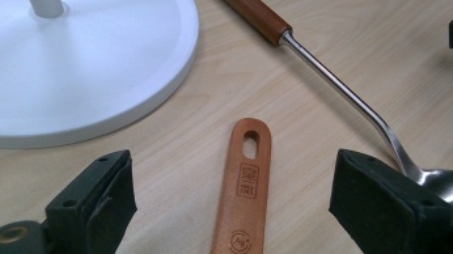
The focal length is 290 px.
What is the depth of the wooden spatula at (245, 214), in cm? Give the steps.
Real span ≈ 2.5 cm
Opposite edges: (218, 210), (264, 217)
Span in the image = √((264 − 218)² + (217 − 210)²) = 47 px
Distance = focal length × real span / span in the image = 290 × 2.5 / 47 = 15.4 cm
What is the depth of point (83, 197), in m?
0.068
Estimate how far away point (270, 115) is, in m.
0.193
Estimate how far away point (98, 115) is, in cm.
15.9
